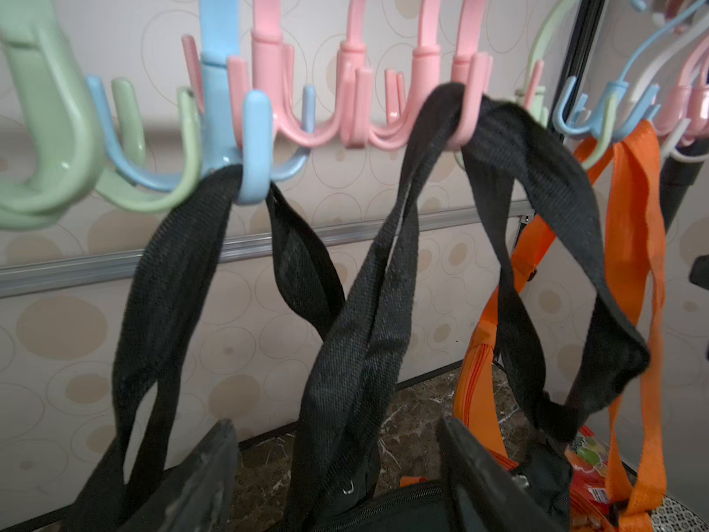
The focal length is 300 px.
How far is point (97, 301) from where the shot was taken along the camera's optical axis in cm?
42.3

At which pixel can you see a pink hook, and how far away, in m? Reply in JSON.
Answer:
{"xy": [462, 134], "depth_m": 0.123}

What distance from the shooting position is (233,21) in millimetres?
98

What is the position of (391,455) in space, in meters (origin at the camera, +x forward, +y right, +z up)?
(0.629, 0.074, -0.371)

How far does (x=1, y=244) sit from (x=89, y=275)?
0.318 ft

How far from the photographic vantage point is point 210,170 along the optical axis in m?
0.103

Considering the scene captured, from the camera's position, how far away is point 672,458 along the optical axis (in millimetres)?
649

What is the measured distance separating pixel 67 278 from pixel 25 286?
4.5cm

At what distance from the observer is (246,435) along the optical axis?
65.7 cm

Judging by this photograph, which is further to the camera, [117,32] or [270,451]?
[270,451]

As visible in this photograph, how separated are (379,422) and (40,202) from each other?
144 mm

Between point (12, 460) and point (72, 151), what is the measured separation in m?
0.691

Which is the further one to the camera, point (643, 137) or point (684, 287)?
point (684, 287)

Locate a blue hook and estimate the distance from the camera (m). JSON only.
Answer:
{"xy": [254, 152], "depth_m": 0.100}

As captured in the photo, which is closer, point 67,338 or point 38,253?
point 38,253

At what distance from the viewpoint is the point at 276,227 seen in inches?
5.43

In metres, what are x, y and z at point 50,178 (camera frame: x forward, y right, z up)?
(0.070, -0.077, 0.021)

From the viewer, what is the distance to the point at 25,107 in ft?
0.222

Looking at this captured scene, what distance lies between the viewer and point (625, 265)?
22.5 cm
